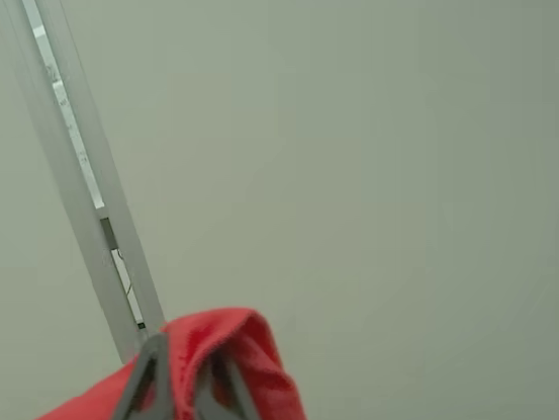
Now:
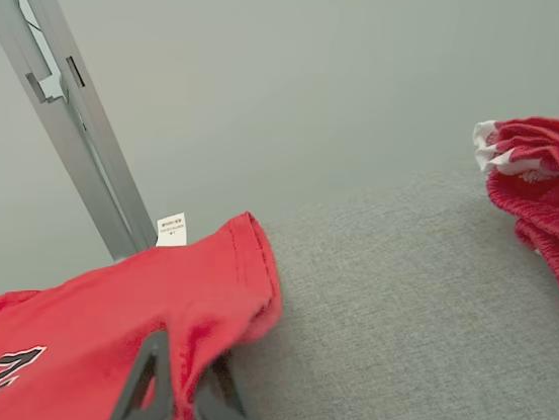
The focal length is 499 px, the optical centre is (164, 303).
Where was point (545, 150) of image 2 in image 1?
out of view
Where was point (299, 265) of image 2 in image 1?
out of view
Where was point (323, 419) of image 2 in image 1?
out of view
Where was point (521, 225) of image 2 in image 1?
out of view
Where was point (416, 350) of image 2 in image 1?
out of view
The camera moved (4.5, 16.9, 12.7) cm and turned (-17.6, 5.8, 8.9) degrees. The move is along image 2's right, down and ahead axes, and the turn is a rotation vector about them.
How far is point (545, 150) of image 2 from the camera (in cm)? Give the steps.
In image 1: out of view, so can't triangulate
Depth by eye: about 20.3 cm
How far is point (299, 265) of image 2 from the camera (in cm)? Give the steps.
In image 1: out of view, so can't triangulate
Depth by eye: about 30.2 cm
